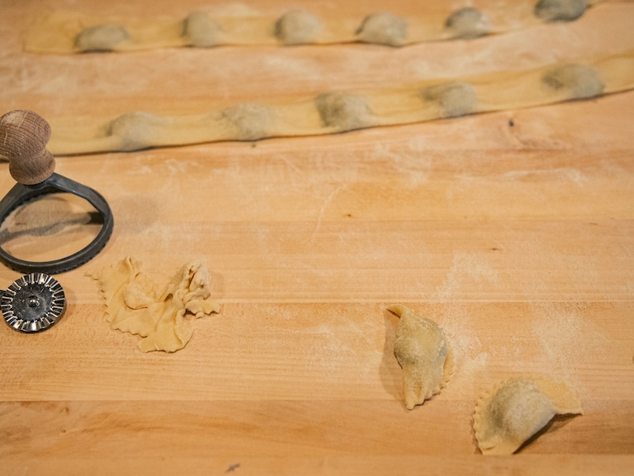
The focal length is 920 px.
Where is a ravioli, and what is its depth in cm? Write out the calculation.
Pixel: (519, 411)
Edges: (475, 434), (569, 388)
Size in the image = sqrt((569 - 475)^2 + (434 - 388)^2) = 105 px
True size ≈ 5.9 cm
Distance from the camera = focal length * true size / size in the image = 920 * 5.9 / 105 = 51.7 cm
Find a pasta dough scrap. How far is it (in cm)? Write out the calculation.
Pixel: (156, 304)
Edges: (90, 275), (217, 312)
Size in the image = sqrt((217 - 90)^2 + (312 - 275)^2) = 132 px
True size ≈ 8.1 cm
Distance from the camera = focal length * true size / size in the image = 920 * 8.1 / 132 = 56.5 cm
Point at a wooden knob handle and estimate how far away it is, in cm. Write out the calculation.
Pixel: (24, 145)
Edges: (9, 111), (40, 182)
Size in the image = sqrt((40 - 9)^2 + (182 - 111)^2) = 77 px
True size ≈ 4.4 cm
Distance from the camera = focal length * true size / size in the image = 920 * 4.4 / 77 = 52.6 cm
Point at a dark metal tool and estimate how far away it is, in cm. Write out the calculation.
Pixel: (35, 184)
Edges: (9, 111), (70, 269)
Size in the image = sqrt((70 - 9)^2 + (269 - 111)^2) = 169 px
True size ≈ 10.2 cm
Distance from the camera = focal length * true size / size in the image = 920 * 10.2 / 169 = 55.5 cm
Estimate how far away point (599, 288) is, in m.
0.580
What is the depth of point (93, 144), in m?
0.656
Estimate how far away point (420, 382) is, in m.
0.529
